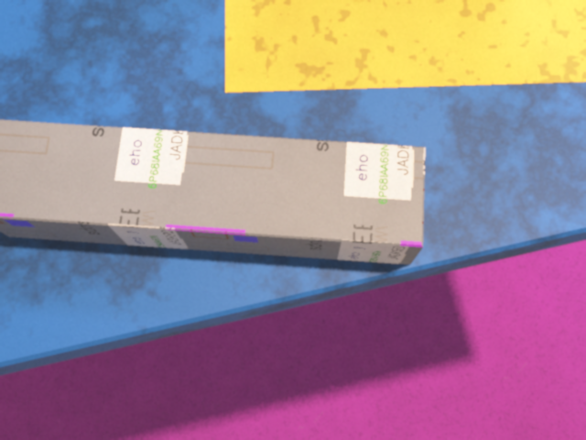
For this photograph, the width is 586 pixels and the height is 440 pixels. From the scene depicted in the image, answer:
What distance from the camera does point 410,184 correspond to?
309 mm

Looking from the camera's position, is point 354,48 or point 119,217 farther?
point 354,48

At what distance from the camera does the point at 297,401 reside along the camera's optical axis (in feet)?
3.290

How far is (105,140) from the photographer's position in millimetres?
317

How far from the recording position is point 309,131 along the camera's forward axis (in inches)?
14.06

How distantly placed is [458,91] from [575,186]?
7.7 centimetres

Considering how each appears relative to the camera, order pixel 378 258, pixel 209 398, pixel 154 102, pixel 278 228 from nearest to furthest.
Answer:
pixel 278 228 → pixel 378 258 → pixel 154 102 → pixel 209 398

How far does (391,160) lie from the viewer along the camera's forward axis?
31.3 centimetres

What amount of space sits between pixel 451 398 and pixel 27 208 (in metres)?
0.822

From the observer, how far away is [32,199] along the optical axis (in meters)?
0.309

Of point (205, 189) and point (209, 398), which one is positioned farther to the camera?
point (209, 398)

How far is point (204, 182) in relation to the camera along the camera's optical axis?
31.0 centimetres

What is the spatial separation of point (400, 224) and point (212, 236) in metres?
0.084

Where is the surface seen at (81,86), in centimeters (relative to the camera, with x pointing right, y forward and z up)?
(-11.3, 36.5, 7.1)

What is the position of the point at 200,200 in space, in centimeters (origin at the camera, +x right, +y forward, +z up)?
(-4.2, 30.8, 0.9)

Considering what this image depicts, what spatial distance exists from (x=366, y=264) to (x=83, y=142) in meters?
0.146

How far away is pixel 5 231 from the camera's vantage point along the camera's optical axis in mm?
332

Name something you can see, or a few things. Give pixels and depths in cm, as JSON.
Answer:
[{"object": "box", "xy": [211, 192], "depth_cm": 30.9}]
